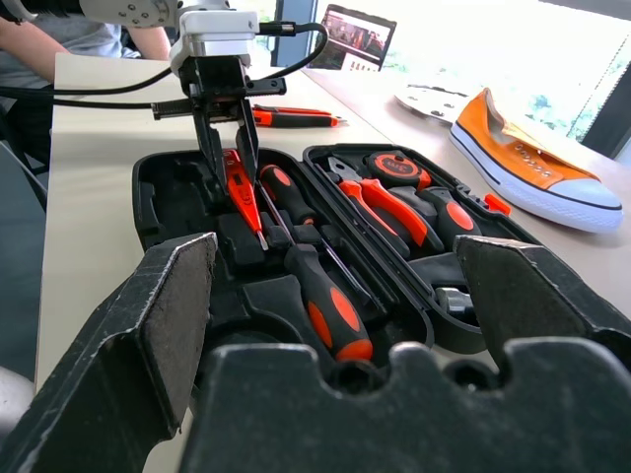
1. distance camera the surface at 72,266
roughly 9.8 inches
2. Guess how far the surface at 170,268 is from the lens.
roughly 2.8 inches
3. Checking: how far is the surface at 275,121 from my camera right now?
roughly 19.1 inches
4. Need depth of the surface at 228,326 from the camera.
roughly 8.4 inches
5. The surface at 60,334 or the surface at 228,241: which one is nearer the camera?
the surface at 60,334
